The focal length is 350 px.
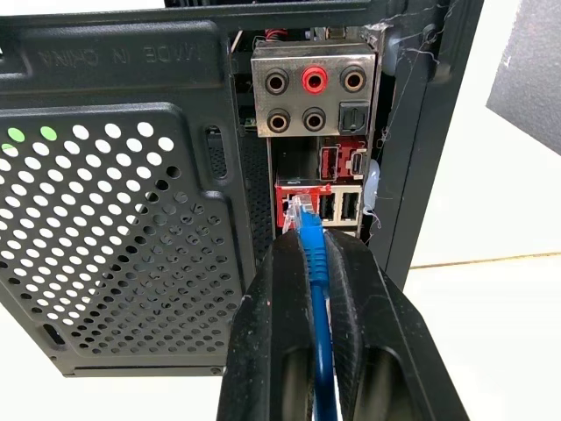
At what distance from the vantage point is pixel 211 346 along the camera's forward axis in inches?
7.37

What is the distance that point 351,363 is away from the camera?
0.206 feet

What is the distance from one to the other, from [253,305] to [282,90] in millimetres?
69

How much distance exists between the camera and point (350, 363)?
0.208 ft

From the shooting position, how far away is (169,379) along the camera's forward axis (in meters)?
0.20

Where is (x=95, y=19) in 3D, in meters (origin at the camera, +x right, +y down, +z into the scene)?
(-0.048, -0.051, 0.092)

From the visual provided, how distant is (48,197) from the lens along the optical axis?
12.6cm

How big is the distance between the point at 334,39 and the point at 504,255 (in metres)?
0.25

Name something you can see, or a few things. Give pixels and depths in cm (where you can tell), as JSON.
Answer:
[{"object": "red-framed port", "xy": [302, 191], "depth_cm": 12.9}, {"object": "blue ethernet cable", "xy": [316, 289]}]

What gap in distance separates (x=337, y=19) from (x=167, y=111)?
2.21 inches

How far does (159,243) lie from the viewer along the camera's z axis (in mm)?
141

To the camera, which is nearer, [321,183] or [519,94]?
[321,183]

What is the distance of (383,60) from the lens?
102 millimetres

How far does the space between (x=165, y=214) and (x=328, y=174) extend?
6.3cm

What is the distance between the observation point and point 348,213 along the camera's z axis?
0.445 ft

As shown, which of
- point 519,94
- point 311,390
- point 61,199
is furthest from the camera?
point 519,94

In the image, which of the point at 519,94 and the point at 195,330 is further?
the point at 519,94

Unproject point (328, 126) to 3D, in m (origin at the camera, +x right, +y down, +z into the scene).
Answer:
(0.017, -0.028, 0.115)
